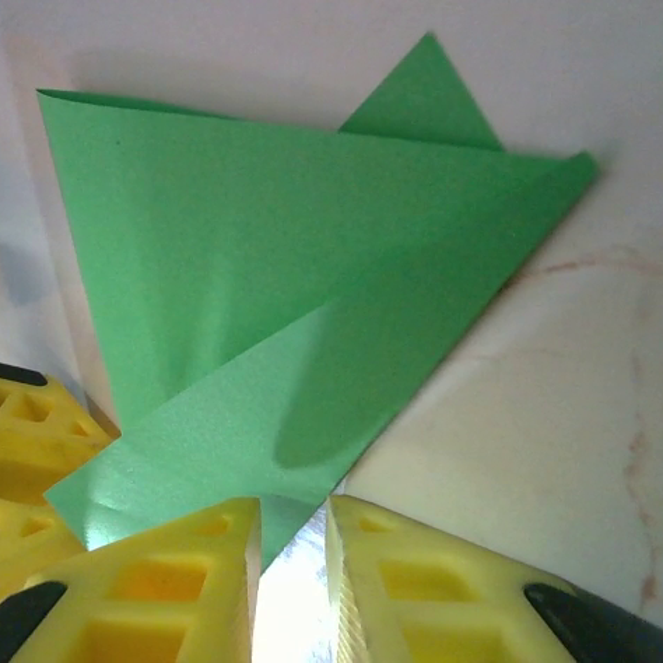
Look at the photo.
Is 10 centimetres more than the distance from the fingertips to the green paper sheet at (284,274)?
yes
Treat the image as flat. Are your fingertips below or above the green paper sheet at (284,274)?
below
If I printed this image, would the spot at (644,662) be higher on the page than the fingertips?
no
